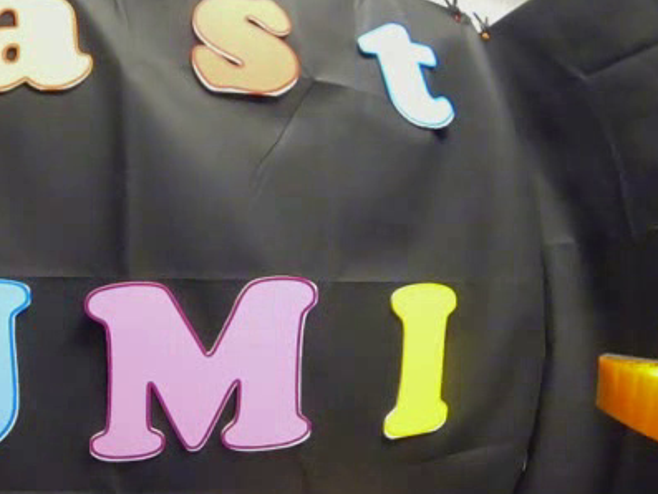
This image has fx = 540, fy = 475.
The estimated depth of the spot at (2, 360) from the camera is 0.622 m.
The spot at (329, 473) lies at roughly 0.864 m from the camera.
Of the spot at (181, 360) and the spot at (22, 300), the camera is closer to the spot at (22, 300).
The vector from the spot at (2, 360) to the spot at (181, 360) has a length of 0.268 m.
The spot at (22, 300) and the spot at (267, 302) sit about 0.376 m from each other.
The spot at (252, 290) sits 0.819 m from the camera.
By my estimate, the spot at (12, 80) is 0.677 m from the camera.
